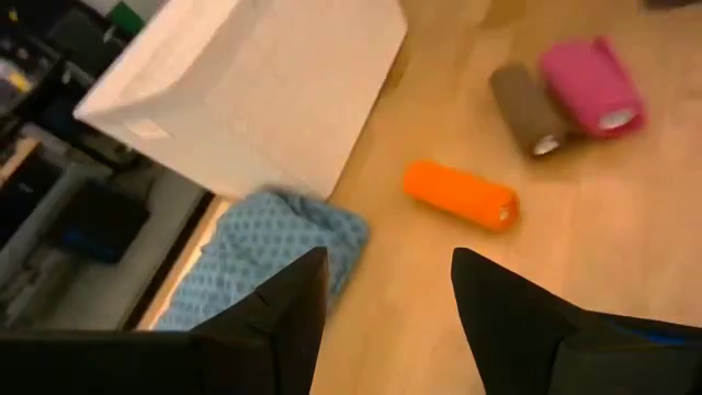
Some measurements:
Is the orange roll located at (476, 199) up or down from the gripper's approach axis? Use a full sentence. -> For pointing at the orange roll located at (476, 199), the required vertical shift in gripper coordinates is down.
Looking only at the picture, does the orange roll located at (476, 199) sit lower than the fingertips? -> No.
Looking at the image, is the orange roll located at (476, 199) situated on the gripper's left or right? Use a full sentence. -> With respect to the fingers, the orange roll located at (476, 199) is located on the right.
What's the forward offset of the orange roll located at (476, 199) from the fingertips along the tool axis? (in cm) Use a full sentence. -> The axial distance from the jaws to the orange roll located at (476, 199) is 18 cm.
